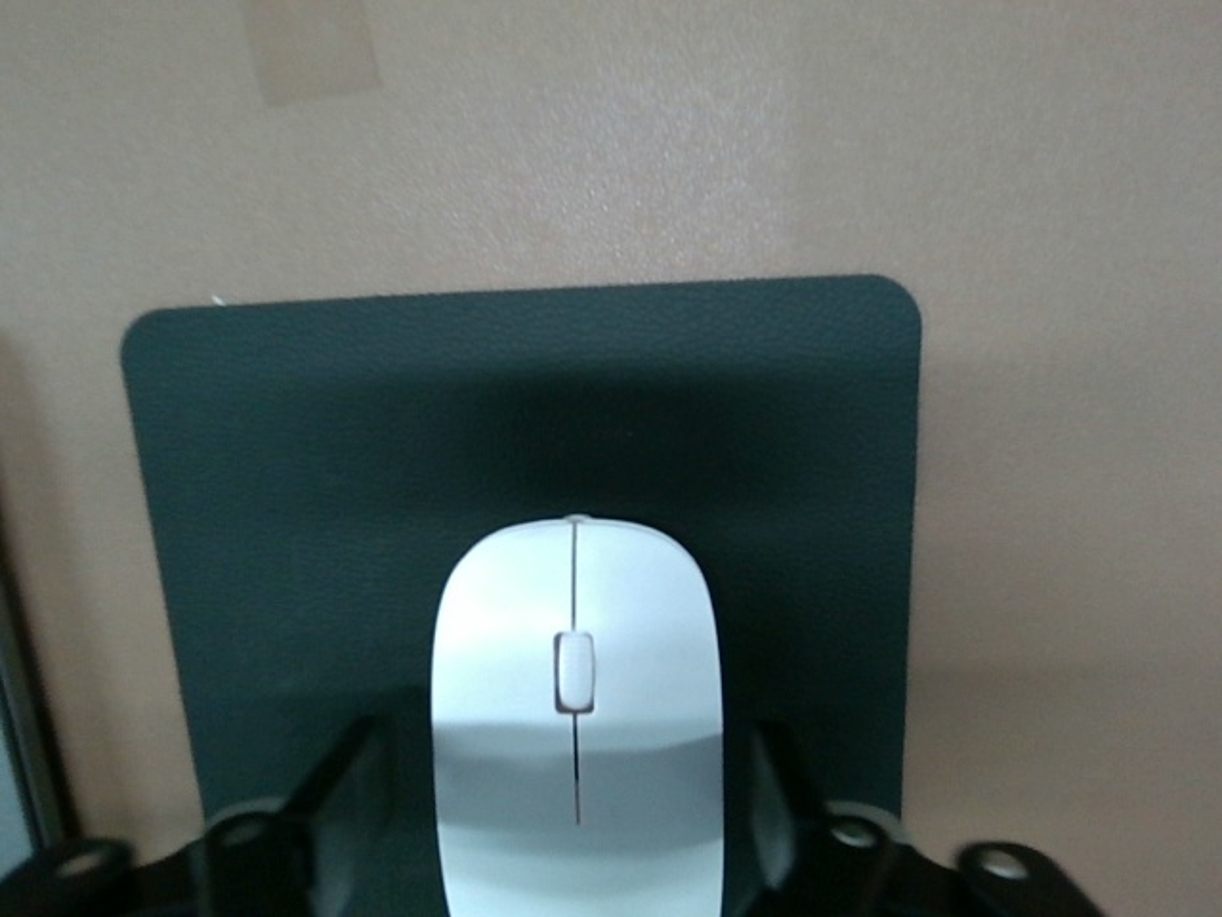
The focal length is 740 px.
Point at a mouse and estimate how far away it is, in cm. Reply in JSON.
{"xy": [575, 682], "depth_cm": 14.7}
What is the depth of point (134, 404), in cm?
15.3
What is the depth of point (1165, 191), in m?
0.141
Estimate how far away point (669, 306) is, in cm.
14.6
